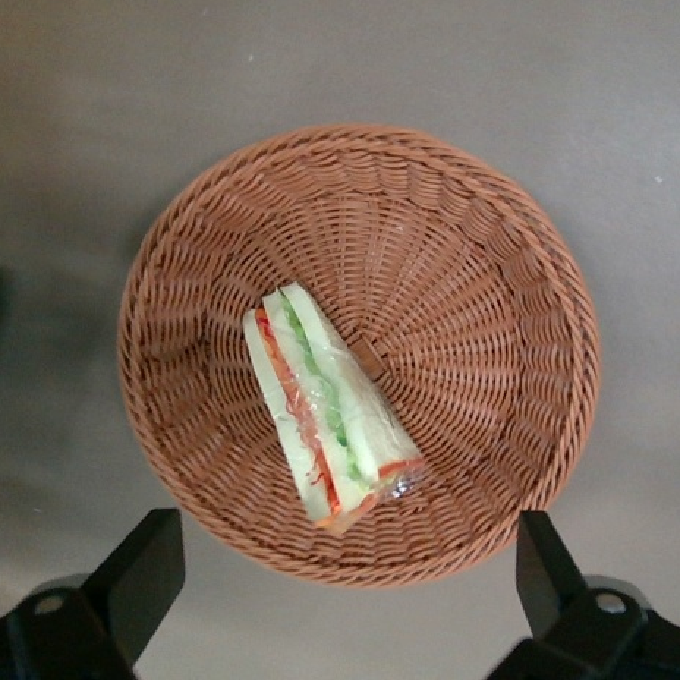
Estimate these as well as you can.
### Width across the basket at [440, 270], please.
Roughly 29.0 centimeters

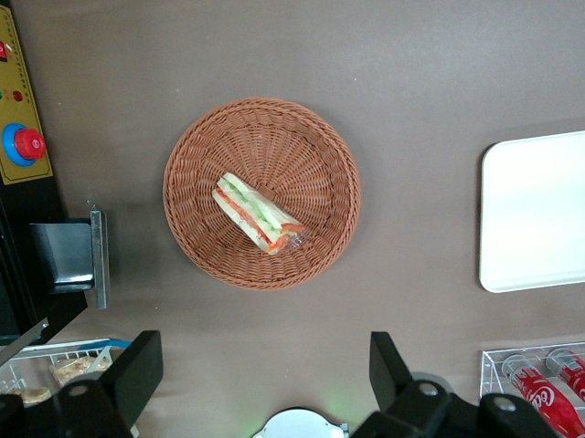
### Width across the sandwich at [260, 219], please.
Roughly 5.8 centimeters

